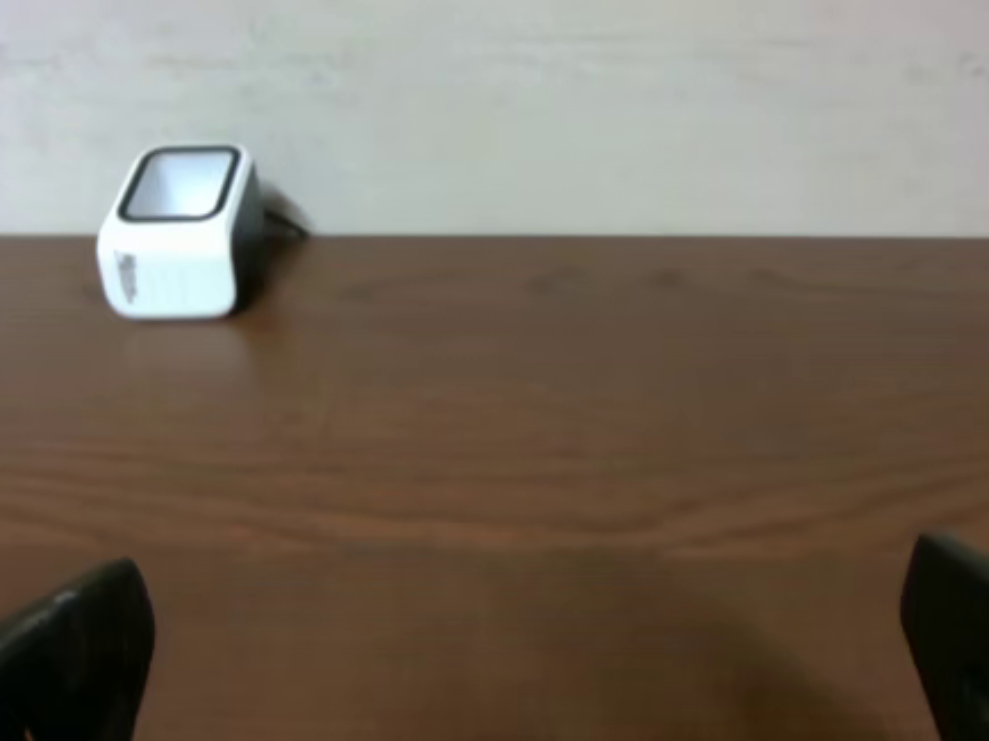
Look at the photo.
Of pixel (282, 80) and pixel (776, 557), pixel (282, 80) is higher.
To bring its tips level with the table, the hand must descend 16 cm.
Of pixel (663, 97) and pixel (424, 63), pixel (663, 97) is lower.
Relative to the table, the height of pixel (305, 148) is 7 cm.
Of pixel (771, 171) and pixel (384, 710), pixel (771, 171) is higher.
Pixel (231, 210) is 7 cm above the table.
